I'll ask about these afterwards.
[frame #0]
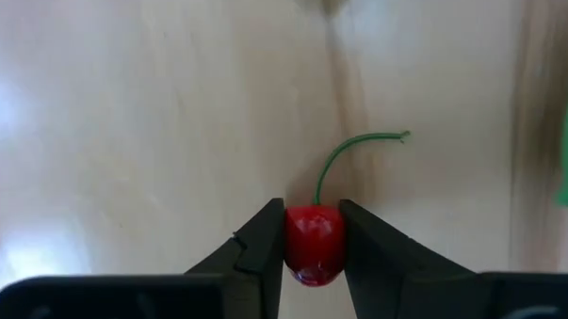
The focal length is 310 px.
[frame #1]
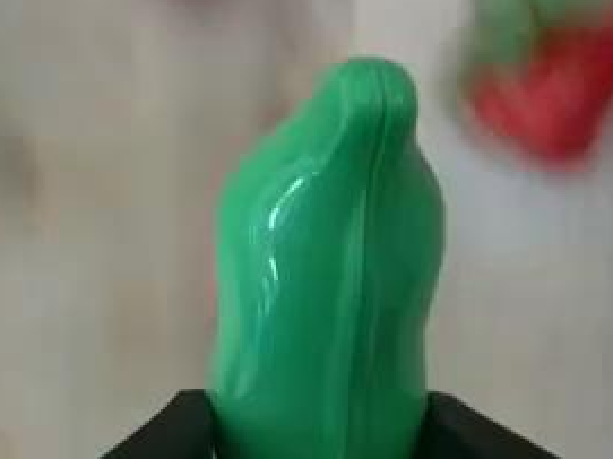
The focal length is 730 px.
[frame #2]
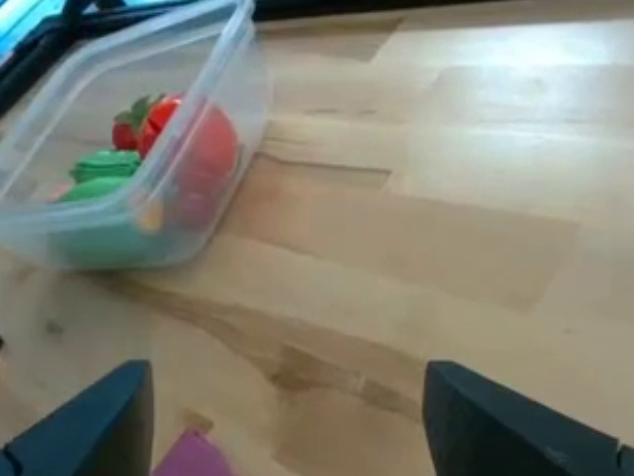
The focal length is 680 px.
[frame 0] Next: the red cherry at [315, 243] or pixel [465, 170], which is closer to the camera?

Comparing the red cherry at [315, 243] with pixel [465, 170], the nearer to the camera is the red cherry at [315, 243].

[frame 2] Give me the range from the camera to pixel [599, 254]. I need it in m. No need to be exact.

By my estimate, pixel [599, 254] is 0.24 m from the camera.

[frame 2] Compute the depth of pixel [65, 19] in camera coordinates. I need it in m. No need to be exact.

Pixel [65, 19] is at a depth of 0.71 m.

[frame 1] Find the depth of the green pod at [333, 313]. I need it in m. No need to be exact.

The camera is separated from the green pod at [333, 313] by 0.10 m.

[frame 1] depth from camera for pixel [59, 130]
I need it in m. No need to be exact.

The camera is separated from pixel [59, 130] by 0.20 m.

